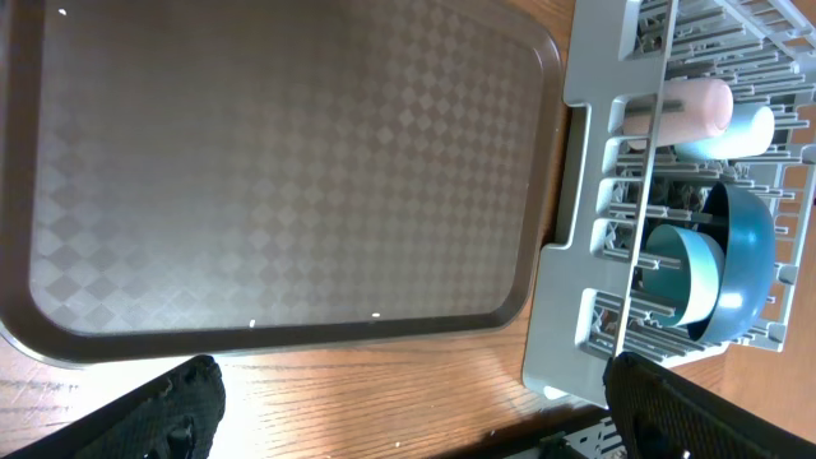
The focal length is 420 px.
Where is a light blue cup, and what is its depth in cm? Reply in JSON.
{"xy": [686, 286], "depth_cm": 43.0}
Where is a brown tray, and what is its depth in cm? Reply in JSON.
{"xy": [276, 154], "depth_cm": 28.9}
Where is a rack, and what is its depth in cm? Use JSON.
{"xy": [644, 43], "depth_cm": 38.3}
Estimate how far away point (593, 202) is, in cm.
40.2
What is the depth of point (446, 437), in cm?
41.8
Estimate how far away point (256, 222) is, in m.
0.288
